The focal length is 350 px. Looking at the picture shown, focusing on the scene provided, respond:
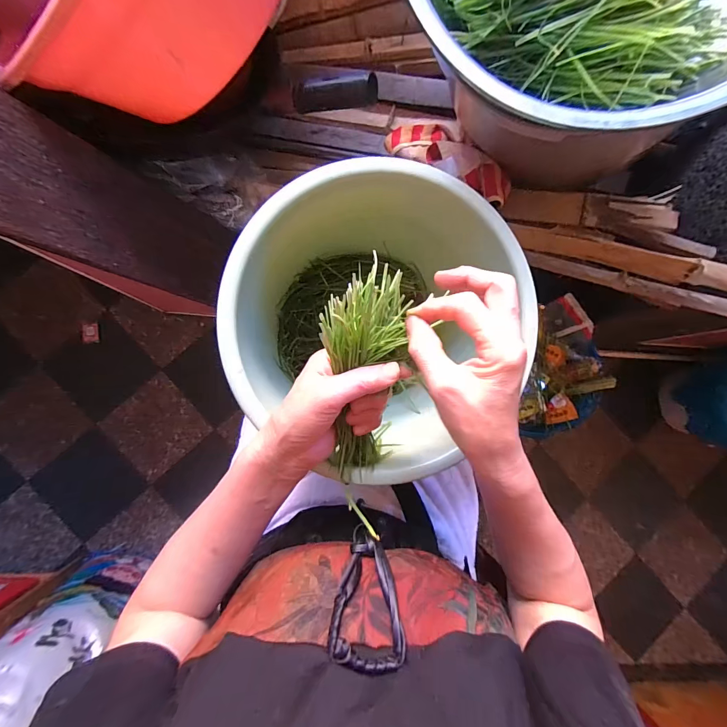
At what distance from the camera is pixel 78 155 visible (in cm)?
43.4

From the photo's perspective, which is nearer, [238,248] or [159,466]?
[238,248]

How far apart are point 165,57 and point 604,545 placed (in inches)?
58.95

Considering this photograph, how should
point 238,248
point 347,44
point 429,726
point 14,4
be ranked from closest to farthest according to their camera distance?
point 429,726, point 238,248, point 14,4, point 347,44

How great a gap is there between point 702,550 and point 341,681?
4.873 ft

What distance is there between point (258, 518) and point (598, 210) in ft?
1.895

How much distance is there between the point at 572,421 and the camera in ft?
2.555

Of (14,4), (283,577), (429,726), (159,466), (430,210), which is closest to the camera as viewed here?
(429,726)

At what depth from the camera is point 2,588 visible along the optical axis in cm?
87.5

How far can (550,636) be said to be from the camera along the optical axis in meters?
0.288

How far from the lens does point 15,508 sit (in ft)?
3.203

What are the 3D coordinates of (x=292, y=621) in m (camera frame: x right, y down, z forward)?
(-0.050, 0.180, 0.243)

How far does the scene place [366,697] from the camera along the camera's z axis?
20.2 centimetres

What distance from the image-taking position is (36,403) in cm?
97.8

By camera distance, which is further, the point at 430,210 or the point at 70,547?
the point at 70,547

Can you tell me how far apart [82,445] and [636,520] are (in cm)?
176.0

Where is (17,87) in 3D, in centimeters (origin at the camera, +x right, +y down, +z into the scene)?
(-38.0, -30.3, 38.3)

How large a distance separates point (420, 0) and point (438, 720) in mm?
500

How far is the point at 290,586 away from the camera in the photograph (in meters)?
0.267

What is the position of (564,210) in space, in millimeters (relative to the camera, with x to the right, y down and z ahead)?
(286, -219, 496)

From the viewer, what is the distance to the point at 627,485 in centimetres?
115.3

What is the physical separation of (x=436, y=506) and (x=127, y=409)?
3.167ft
